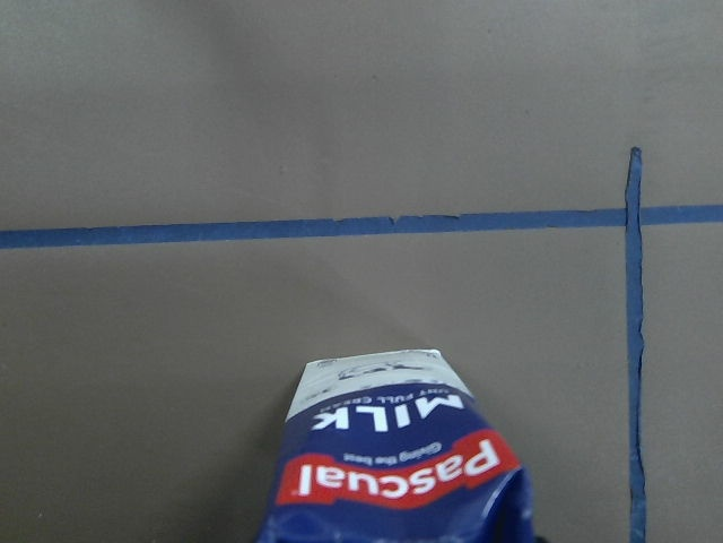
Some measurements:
Question: Check whether the distance from the camera to the surface at 325,440 is below 30 cm. Answer yes or no.
Answer: yes

Question: What's the distance from my viewpoint to the surface at 118,432?
Answer: 29.3 cm

Question: What distance separates the surface at 150,281 from the camera?
Answer: 29.0 cm

